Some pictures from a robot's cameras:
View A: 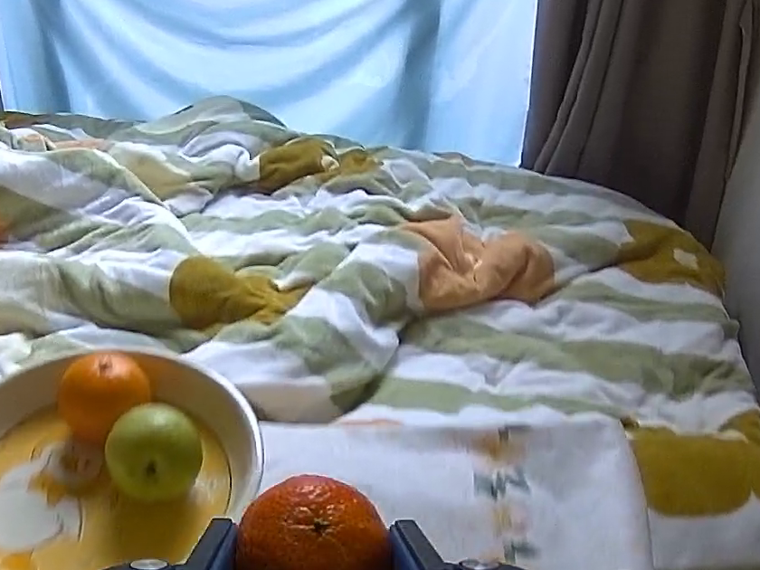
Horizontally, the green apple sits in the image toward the left.
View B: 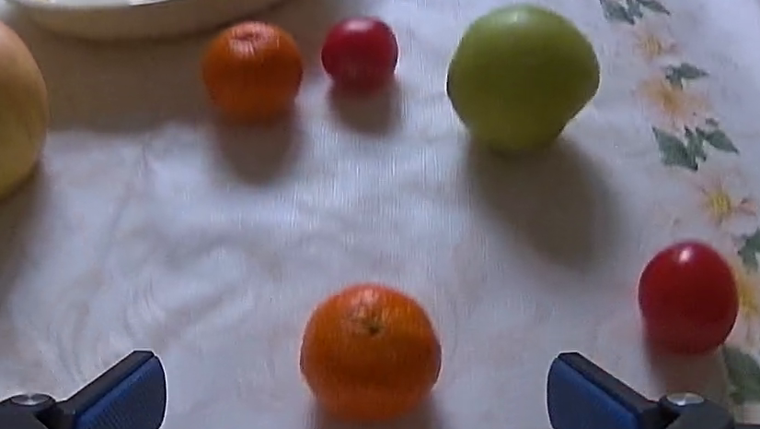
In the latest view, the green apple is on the right.
